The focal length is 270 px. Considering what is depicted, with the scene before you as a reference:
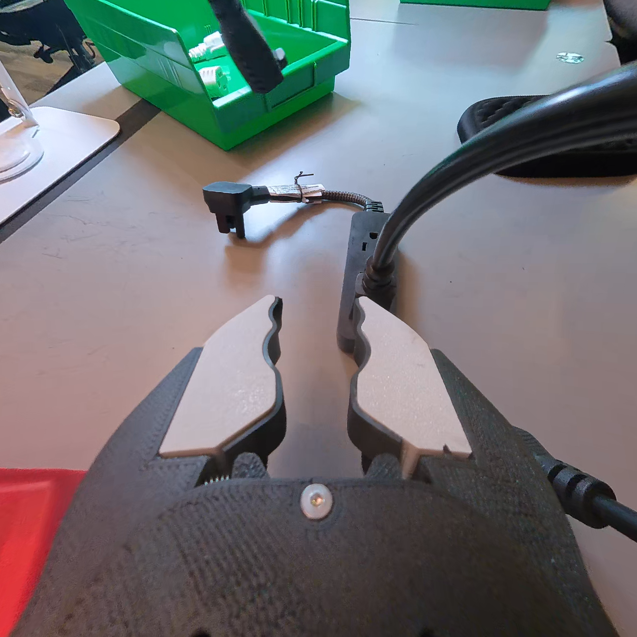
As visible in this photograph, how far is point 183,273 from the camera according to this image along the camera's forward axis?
23.0 centimetres

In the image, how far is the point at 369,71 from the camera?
15.58 inches

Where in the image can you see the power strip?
(354,274)

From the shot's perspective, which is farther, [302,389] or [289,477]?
[302,389]

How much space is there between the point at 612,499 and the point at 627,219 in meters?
0.276

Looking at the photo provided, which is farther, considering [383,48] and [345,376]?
[383,48]

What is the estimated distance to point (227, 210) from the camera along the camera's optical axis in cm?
21.9

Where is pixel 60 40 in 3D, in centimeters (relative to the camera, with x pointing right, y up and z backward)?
(-139.5, 150.1, -144.3)

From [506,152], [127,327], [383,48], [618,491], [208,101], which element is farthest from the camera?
[383,48]

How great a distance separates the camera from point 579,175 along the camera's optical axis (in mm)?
269

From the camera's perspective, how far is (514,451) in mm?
62

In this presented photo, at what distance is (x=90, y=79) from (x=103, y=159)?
0.743ft

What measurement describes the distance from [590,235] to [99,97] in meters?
0.622

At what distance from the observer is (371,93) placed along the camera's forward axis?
364 mm

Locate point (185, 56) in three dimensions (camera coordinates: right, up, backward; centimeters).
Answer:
(-11.3, 22.4, -22.8)

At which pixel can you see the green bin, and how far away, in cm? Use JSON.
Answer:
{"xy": [241, 113], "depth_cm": 28.1}

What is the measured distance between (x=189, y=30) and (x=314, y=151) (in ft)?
1.136

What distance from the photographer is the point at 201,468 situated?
0.058 m

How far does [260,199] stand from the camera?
0.771 ft
